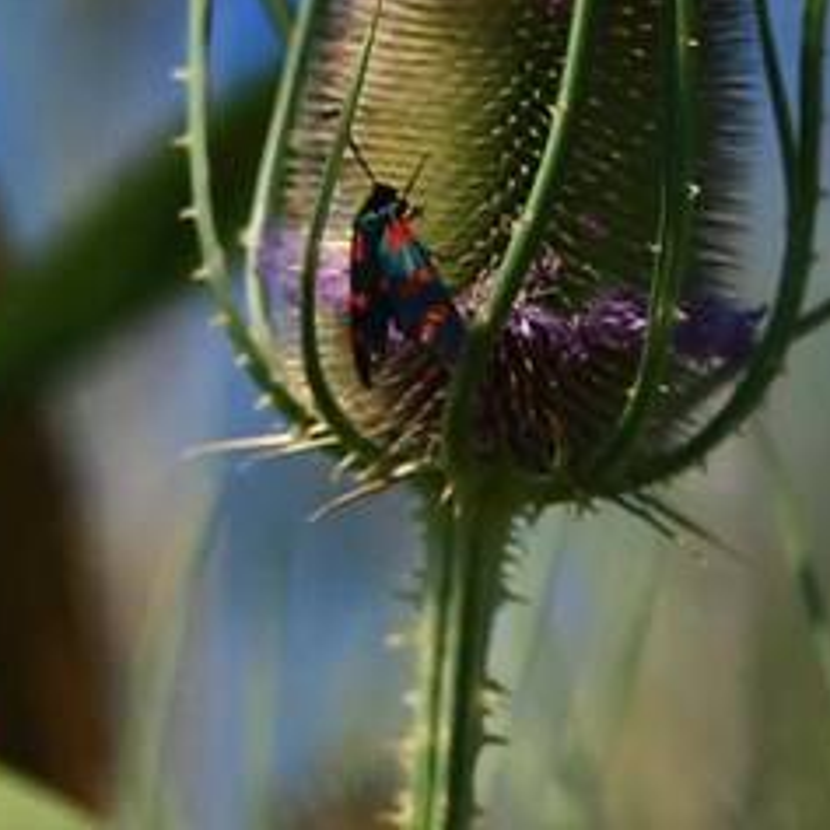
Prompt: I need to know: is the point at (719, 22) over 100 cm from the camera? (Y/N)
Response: N

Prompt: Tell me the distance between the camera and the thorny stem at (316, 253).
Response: It's about 38.8 cm away.

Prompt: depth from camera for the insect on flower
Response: Looks like 40.2 cm.

